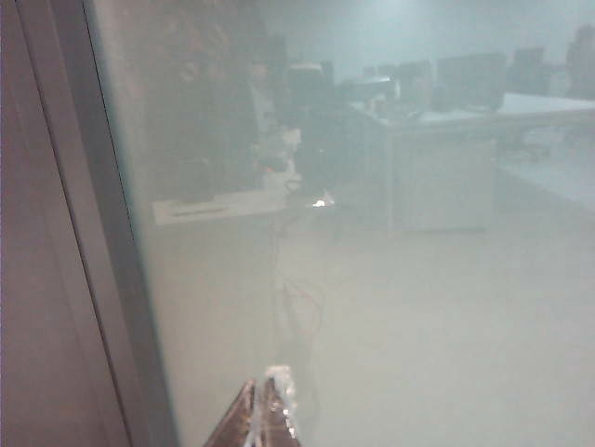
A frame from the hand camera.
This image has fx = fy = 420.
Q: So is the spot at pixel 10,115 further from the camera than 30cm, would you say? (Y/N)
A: Y
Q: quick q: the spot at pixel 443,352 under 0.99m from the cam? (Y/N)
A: Y
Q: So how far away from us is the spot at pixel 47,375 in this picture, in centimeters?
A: 50.4
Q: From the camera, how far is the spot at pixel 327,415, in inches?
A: 20.8
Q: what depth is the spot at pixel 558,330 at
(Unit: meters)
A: 0.479
